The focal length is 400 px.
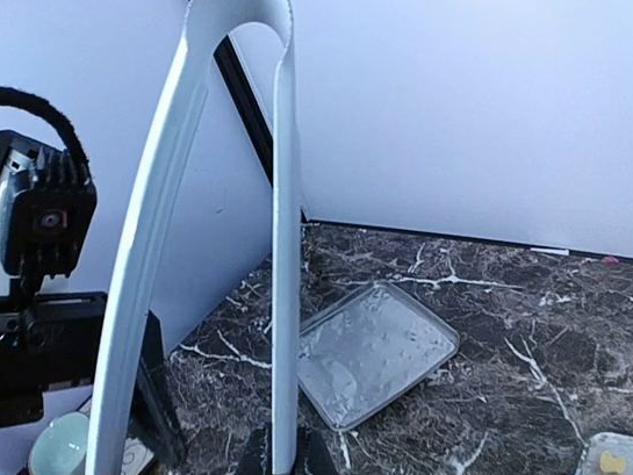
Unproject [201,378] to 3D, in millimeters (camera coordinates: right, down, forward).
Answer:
(-164, 203, 533)

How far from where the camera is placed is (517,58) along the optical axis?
0.414 metres

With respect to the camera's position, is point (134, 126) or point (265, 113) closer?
point (134, 126)

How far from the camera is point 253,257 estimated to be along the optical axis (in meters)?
0.780

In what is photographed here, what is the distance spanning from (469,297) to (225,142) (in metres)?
0.498

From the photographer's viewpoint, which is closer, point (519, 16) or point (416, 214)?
point (519, 16)

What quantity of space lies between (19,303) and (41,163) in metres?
0.077

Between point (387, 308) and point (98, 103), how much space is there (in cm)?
52.4

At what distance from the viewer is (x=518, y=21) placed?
385 millimetres

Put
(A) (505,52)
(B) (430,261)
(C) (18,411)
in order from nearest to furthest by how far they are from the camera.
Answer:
(C) (18,411)
(A) (505,52)
(B) (430,261)

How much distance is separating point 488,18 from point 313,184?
0.460 metres

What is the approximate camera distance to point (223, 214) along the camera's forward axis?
721 mm

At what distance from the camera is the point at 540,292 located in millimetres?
459

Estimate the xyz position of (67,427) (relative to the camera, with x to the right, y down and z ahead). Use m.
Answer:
(-0.335, 0.262, 0.426)

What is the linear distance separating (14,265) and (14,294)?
3.1 centimetres

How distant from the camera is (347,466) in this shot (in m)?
0.360

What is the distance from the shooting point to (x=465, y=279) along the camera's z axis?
1.737 feet

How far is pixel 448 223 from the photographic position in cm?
63.3

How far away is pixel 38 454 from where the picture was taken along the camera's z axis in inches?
15.20

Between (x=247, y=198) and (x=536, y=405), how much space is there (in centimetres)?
60.4

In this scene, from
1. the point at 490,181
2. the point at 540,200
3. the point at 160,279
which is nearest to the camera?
the point at 540,200

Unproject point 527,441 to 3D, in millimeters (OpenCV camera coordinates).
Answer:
(209, 195, 315)

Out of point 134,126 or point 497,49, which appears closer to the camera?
point 497,49
